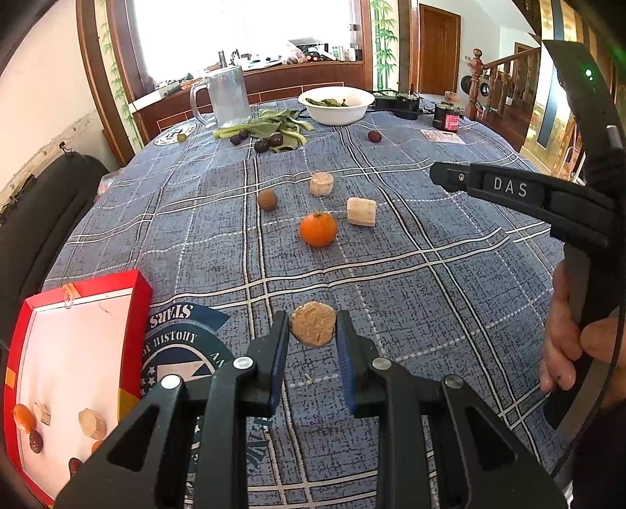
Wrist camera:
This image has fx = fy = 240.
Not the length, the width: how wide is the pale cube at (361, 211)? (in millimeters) Probably around 27mm.
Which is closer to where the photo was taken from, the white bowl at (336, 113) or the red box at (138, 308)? The red box.
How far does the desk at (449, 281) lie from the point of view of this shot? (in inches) 7.1in from the camera.
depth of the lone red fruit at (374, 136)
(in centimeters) 35.2cm.
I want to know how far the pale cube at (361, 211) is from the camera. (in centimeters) Close to 21.5cm.
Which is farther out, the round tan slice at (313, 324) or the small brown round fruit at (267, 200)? The small brown round fruit.
